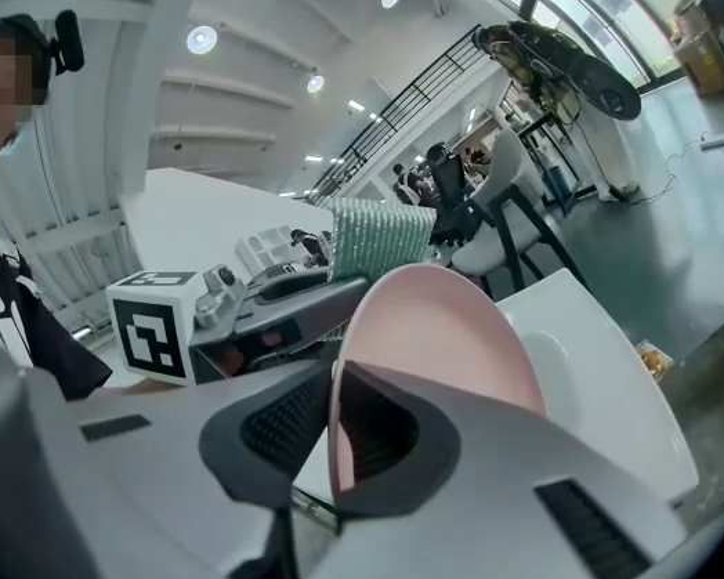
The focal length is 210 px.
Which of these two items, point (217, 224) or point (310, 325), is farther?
point (217, 224)

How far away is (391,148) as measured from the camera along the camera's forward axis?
4.630 m

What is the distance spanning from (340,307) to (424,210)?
99 mm

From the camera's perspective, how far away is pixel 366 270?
0.508 ft

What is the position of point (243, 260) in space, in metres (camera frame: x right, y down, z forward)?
(-1.630, -0.371, 2.574)

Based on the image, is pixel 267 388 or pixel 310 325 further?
pixel 310 325

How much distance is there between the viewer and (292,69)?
10.221 ft

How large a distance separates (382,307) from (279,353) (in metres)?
0.078

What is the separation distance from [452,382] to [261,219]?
3637 millimetres

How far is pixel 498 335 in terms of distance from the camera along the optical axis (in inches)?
7.11

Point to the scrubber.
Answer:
(380, 236)

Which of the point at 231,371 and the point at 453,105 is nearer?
the point at 231,371

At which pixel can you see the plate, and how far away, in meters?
(448, 340), 0.172 meters

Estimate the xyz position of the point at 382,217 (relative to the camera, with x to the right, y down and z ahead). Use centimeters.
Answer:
(1.5, -5.1, 14.2)

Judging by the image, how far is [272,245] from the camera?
2841 millimetres

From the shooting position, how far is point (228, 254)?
239.6 cm

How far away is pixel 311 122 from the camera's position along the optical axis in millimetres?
4543

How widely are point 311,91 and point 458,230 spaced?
5.451m

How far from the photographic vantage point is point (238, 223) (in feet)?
8.895
